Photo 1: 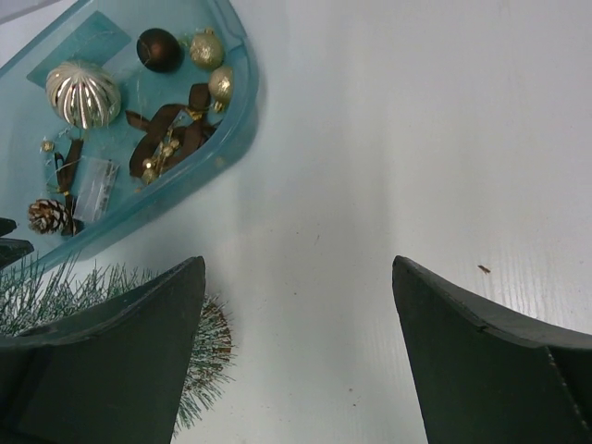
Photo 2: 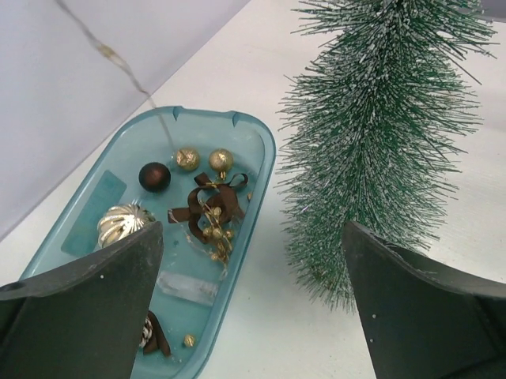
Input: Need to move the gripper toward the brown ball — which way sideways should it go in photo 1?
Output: left
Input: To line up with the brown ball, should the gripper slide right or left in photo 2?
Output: left
